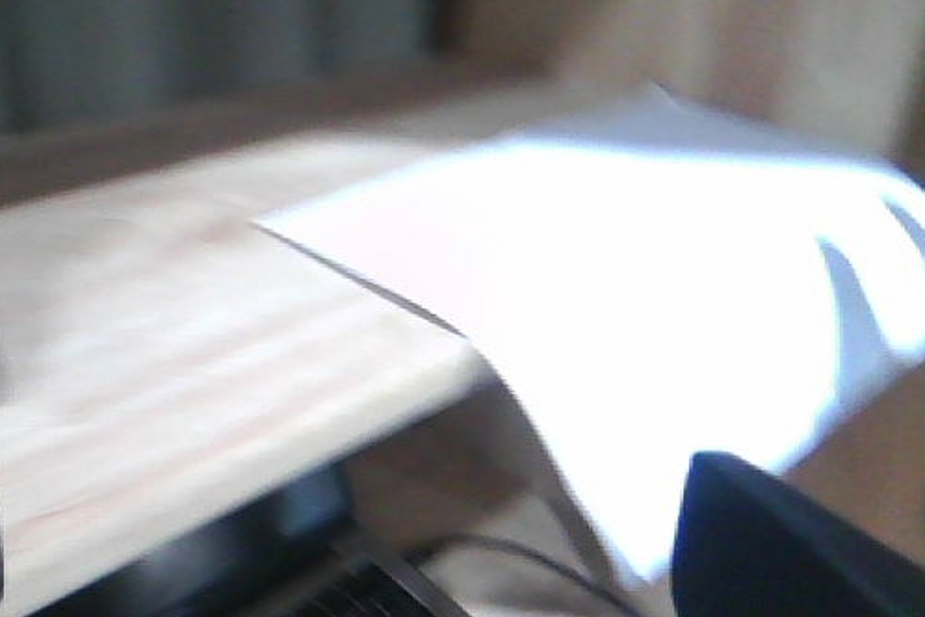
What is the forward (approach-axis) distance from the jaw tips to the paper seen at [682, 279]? about 22.3 cm
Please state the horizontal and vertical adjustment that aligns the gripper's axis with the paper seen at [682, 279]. right: 13.2 cm and down: 5.8 cm
